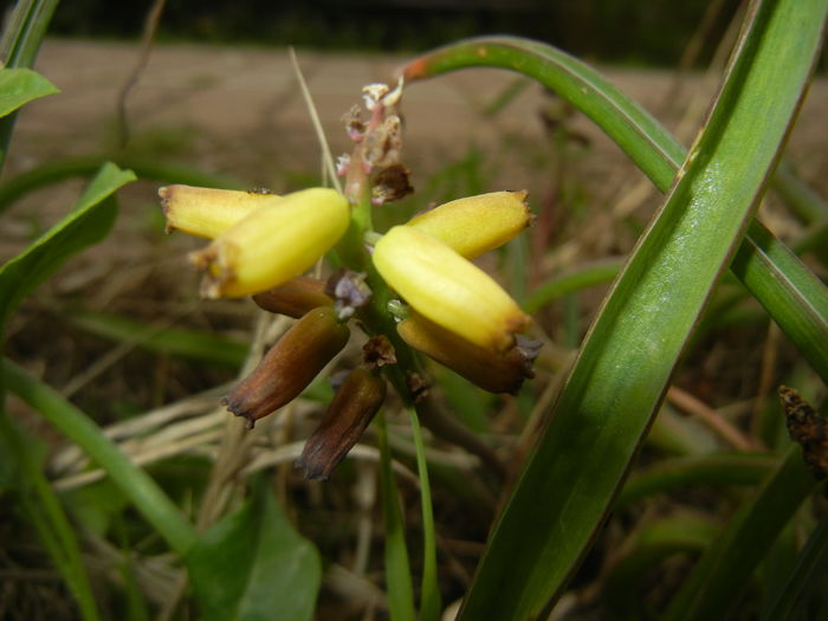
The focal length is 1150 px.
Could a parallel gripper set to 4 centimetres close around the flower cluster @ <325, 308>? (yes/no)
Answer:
yes
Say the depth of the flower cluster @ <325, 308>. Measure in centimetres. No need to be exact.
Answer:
9
